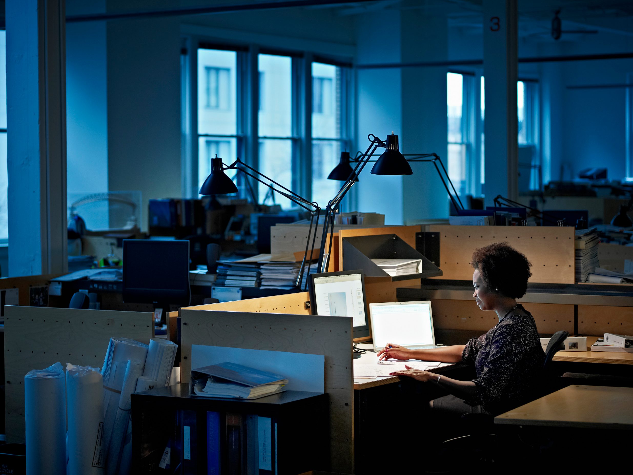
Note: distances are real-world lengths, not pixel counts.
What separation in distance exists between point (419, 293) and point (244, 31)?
8.07 m

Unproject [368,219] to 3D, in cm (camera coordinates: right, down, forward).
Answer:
(35, -12, 588)

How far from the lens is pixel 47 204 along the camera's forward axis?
17.4 feet

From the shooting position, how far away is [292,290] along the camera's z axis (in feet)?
14.8

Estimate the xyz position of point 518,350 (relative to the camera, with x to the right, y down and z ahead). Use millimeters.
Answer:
(870, 486, 3701)

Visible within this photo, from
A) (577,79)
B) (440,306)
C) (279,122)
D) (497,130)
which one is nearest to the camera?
(440,306)

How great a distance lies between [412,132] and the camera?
13664 mm

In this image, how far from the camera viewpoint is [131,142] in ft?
33.4

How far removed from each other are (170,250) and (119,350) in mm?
1543

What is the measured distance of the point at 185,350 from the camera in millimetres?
3550

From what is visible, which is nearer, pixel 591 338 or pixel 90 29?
pixel 591 338

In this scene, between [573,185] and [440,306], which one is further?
[573,185]

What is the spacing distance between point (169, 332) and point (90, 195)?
6.46 metres

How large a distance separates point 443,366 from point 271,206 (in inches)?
293

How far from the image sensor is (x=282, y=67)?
13.1m

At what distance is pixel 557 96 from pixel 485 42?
9.81 metres

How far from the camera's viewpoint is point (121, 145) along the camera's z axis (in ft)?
32.9

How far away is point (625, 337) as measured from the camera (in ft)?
14.8

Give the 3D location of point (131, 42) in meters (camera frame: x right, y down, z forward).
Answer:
(-2.17, -2.28, 10.10)

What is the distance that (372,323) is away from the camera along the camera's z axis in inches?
177

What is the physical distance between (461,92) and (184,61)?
648cm

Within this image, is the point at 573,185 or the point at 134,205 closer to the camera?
the point at 134,205

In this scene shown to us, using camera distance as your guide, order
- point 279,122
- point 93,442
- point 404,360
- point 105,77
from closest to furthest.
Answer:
1. point 93,442
2. point 404,360
3. point 105,77
4. point 279,122
